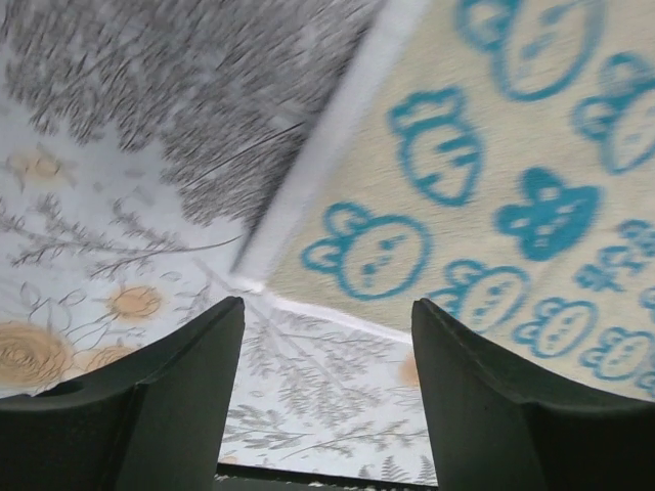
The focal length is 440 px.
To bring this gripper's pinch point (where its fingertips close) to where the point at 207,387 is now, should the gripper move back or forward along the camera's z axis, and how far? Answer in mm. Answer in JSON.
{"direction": "back", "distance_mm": 41}

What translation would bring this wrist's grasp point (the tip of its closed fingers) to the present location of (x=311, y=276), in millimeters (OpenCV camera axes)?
(-7, -6, 64)

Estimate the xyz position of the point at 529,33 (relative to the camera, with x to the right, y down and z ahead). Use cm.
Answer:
(8.2, -8.6, 17.6)

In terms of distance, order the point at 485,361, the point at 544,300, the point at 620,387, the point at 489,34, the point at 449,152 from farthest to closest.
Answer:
the point at 620,387
the point at 544,300
the point at 449,152
the point at 489,34
the point at 485,361

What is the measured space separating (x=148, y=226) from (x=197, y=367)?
96 millimetres

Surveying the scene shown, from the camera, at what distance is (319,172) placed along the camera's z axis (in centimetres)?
18.5

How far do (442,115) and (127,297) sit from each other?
15.7 cm

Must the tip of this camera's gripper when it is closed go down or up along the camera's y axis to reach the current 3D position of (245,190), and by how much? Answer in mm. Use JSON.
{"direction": "up", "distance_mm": 43}

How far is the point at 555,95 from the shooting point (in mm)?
194

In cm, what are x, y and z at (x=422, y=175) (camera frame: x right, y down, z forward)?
(4.3, -3.2, 19.8)

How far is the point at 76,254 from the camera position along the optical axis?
6.99 inches

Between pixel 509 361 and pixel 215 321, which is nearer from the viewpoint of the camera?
pixel 509 361

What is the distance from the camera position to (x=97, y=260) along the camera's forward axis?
7.12 inches

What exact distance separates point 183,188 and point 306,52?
0.229 feet

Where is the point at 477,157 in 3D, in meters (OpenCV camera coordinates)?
(0.069, -0.040, 0.200)

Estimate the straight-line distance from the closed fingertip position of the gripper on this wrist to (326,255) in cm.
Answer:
6.1

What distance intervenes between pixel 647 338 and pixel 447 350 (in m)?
0.31

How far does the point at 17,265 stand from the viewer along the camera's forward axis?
0.571 ft

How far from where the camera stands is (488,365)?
0.287 feet

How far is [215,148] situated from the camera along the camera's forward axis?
0.554ft

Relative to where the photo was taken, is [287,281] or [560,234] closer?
[287,281]

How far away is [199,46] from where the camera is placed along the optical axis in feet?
0.49

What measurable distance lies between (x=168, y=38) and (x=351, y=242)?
0.366ft

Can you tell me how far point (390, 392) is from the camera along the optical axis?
0.28m

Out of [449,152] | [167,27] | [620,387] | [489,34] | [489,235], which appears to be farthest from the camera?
[620,387]

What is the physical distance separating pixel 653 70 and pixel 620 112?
2.1 cm

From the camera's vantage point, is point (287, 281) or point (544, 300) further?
point (544, 300)
